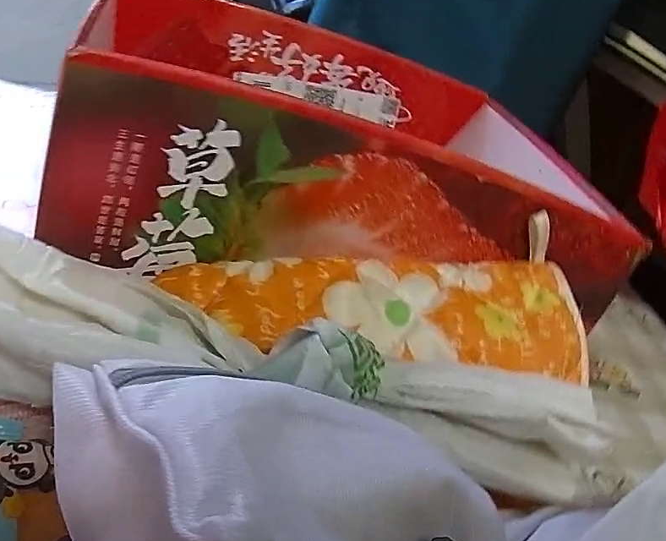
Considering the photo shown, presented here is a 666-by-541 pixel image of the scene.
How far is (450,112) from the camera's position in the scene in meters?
0.504

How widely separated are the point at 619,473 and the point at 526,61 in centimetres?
42.7

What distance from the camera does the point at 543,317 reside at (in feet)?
0.910

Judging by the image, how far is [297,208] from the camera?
269 mm

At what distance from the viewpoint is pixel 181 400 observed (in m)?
0.131

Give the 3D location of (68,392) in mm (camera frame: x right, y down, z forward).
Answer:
(-59, 26, 131)

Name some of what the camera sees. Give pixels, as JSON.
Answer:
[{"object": "white mesh laundry bag", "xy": [267, 505]}]

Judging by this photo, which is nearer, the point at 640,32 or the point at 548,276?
the point at 548,276

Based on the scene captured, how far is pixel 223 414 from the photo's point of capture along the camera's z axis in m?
0.130

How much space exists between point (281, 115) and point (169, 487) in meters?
0.168

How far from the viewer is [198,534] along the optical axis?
0.108 m

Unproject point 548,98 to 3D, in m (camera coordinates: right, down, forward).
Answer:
(0.234, -0.194, 0.646)

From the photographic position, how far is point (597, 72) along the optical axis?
2.599ft

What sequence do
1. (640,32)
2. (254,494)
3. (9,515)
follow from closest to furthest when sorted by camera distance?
(254,494) → (9,515) → (640,32)

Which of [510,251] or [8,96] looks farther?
[8,96]

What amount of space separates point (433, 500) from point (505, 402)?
0.098m

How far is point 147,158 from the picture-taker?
0.790ft

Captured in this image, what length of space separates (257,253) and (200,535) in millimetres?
178
